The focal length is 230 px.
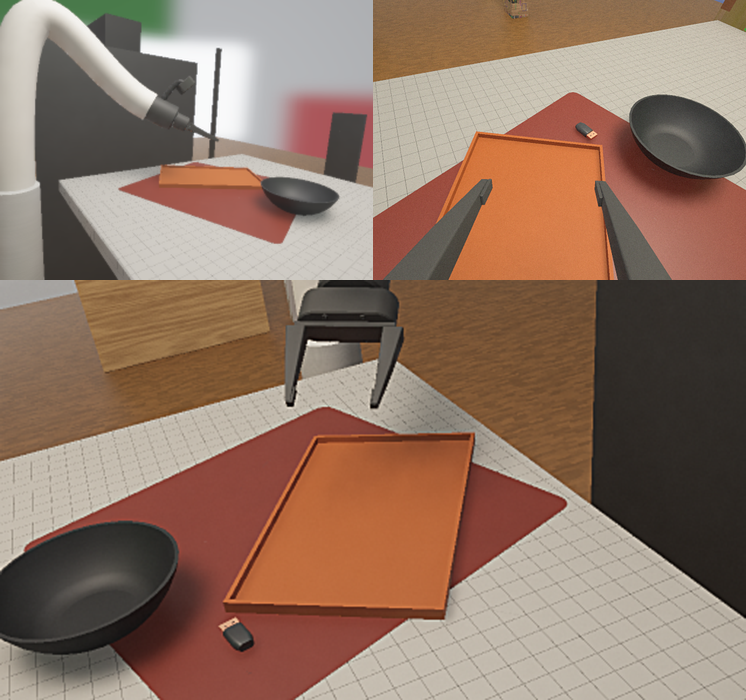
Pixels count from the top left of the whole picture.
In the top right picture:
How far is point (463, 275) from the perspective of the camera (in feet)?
0.659

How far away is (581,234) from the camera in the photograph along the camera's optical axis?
23.4 cm

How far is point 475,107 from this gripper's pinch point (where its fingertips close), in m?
0.252

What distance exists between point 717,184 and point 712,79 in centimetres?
28.5

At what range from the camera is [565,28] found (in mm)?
2470

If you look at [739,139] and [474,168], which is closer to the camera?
[474,168]

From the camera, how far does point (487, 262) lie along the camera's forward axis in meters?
0.209

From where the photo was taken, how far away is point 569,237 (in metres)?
0.231

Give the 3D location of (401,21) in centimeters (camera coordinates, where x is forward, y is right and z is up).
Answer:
(222.4, -153.6, 115.5)

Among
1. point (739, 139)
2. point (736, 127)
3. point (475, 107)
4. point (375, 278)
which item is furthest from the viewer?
point (736, 127)

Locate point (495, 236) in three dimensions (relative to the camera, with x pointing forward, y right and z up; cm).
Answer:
(22.5, -6.3, -9.5)

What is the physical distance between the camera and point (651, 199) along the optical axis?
0.273 metres

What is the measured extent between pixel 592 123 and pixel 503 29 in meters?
2.329

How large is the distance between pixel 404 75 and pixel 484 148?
5.756 feet

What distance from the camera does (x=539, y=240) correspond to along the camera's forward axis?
0.226 meters

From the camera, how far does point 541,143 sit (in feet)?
1.020

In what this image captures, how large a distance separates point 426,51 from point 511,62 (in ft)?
6.099

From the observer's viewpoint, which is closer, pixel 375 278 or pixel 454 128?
pixel 375 278

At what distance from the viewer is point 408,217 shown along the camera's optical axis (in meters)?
0.232

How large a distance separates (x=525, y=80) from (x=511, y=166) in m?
0.193

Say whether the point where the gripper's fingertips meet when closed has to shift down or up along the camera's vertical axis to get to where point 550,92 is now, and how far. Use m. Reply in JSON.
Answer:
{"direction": "up", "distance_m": 0.111}

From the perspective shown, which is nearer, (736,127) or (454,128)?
(454,128)

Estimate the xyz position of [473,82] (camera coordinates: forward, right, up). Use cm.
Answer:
(39.7, -14.9, 10.0)

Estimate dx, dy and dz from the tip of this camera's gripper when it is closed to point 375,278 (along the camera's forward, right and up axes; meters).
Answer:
(0.051, -0.147, -0.091)

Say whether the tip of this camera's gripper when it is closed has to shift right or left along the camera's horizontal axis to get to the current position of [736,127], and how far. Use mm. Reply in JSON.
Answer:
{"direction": "right", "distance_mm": 307}

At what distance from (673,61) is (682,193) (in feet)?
1.187

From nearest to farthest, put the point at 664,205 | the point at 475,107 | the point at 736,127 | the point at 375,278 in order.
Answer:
the point at 375,278 < the point at 664,205 < the point at 475,107 < the point at 736,127
